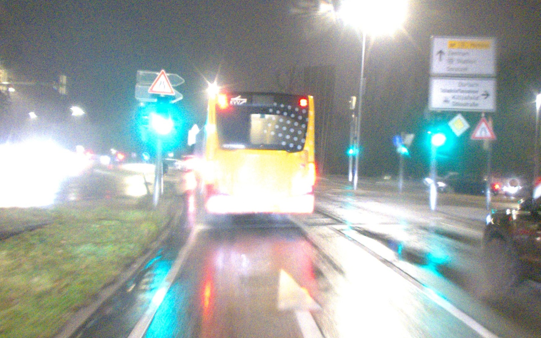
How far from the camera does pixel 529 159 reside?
37.5 feet

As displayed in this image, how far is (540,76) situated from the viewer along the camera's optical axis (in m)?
16.8

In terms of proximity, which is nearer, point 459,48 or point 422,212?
point 422,212

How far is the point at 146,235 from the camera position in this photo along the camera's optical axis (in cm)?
941

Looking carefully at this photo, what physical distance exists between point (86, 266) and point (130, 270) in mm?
568

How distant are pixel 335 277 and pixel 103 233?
16.0 ft

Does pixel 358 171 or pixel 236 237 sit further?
pixel 358 171

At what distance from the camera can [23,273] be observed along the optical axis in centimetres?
583

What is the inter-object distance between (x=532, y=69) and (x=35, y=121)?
16.0m

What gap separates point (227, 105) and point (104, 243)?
400 centimetres

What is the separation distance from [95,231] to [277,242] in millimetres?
3737

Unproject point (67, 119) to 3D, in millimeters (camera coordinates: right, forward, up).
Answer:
(-2473, 6138, 574)

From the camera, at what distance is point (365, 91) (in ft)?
95.1

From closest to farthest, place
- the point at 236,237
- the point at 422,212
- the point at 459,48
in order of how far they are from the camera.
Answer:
the point at 236,237
the point at 422,212
the point at 459,48

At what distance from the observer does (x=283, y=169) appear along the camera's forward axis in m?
11.1

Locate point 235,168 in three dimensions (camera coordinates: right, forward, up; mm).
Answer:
(-764, 10968, 21)

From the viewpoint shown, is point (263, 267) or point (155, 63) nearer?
point (263, 267)

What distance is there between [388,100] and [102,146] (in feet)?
44.0

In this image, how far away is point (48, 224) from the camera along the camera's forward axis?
974cm

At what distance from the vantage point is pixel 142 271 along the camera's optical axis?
7.05 meters

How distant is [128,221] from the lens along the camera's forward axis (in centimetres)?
1158

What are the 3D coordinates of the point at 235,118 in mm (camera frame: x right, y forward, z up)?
(-767, 10962, 1062)

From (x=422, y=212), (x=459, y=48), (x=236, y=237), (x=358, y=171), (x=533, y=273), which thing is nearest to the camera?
(x=533, y=273)
